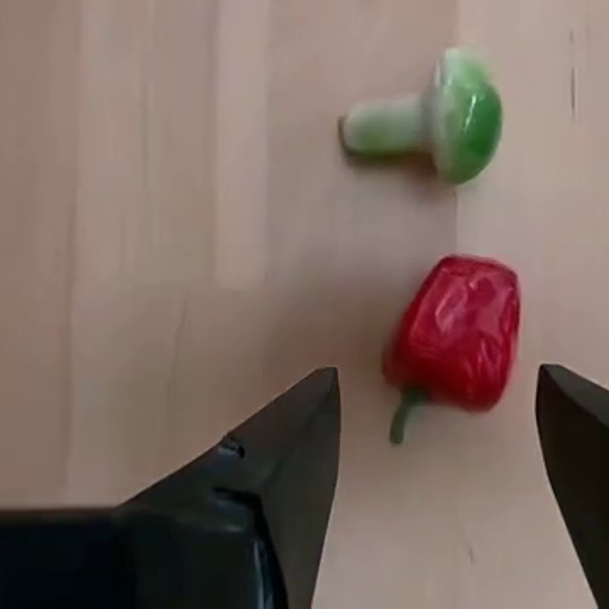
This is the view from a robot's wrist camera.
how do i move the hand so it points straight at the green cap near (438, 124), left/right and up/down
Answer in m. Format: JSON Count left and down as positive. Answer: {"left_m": -0.002, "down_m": -0.051}
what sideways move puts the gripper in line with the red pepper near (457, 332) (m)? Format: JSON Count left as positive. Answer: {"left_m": -0.006}
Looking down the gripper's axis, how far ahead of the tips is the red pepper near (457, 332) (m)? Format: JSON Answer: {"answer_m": 0.010}
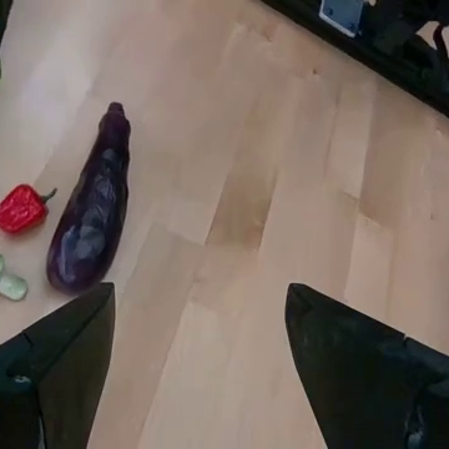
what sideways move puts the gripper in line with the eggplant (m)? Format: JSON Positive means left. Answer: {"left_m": 0.062}
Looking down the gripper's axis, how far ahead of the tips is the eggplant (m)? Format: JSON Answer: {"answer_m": 0.166}
